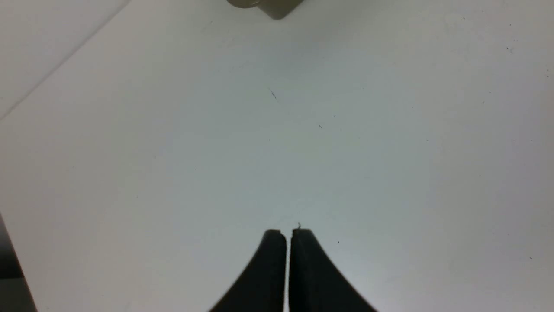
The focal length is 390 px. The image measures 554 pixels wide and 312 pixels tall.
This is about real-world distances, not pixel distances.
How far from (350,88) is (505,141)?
0.156 metres

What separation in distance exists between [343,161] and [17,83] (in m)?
0.462

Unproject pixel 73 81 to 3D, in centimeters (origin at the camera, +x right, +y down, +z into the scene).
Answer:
(-28.4, -11.0, 54.4)

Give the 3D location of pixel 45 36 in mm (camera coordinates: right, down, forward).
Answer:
(-305, -162, 513)

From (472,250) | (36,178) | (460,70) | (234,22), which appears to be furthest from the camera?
(36,178)

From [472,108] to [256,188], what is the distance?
0.761 feet

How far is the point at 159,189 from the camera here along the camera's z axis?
467 millimetres

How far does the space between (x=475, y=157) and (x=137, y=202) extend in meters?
0.373

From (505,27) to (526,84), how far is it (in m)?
0.062

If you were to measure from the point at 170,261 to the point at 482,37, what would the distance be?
0.404m

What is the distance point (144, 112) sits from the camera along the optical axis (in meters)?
0.497

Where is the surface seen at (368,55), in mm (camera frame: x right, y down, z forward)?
(96, -114, 421)

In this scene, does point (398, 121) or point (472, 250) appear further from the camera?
point (398, 121)

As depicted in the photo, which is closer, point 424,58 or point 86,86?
point 424,58

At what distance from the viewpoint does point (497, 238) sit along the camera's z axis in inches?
13.73

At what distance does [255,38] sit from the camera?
470 millimetres

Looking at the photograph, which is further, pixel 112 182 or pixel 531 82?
pixel 112 182

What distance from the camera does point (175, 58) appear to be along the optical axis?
0.499 m

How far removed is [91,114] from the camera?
522mm

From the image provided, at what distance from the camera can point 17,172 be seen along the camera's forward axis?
1.786ft

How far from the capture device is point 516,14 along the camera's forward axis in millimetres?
384

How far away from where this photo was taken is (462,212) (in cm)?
36.1

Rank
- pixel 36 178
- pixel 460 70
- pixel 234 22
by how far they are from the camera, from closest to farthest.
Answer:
pixel 460 70 → pixel 234 22 → pixel 36 178
